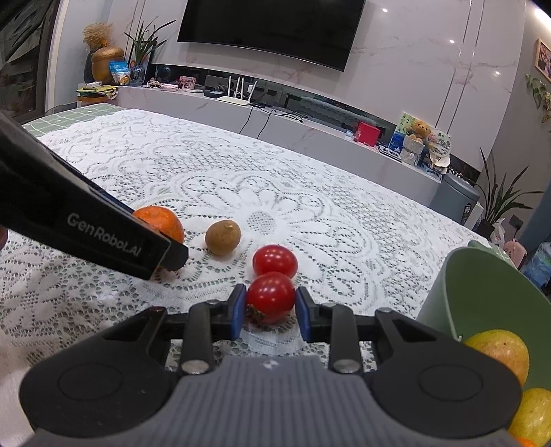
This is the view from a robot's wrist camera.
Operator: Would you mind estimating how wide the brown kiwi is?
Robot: 0.030 m.
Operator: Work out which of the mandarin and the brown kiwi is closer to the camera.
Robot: The mandarin.
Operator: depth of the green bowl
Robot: 0.154 m.
